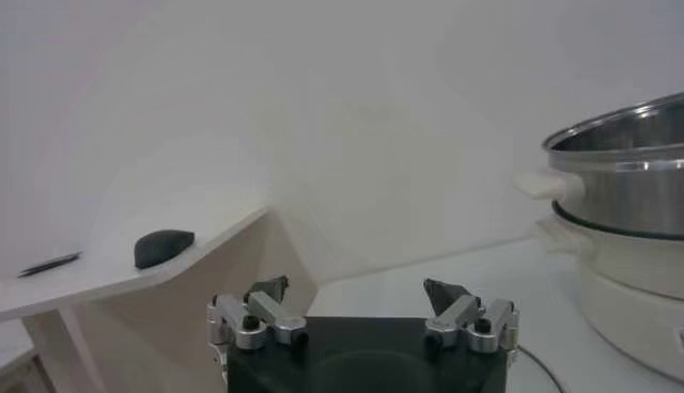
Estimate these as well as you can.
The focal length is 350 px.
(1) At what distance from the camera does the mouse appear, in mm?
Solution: 487 mm
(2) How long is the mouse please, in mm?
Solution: 90 mm
